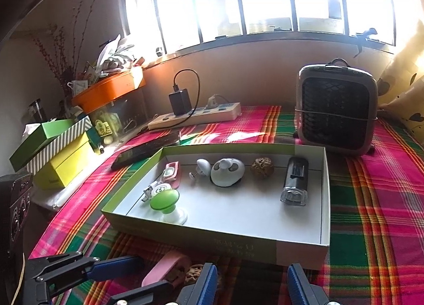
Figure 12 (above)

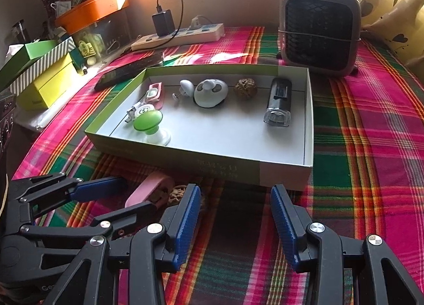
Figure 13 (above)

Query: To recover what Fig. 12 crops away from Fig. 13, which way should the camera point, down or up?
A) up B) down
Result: B
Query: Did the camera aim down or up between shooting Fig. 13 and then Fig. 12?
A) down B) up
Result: B
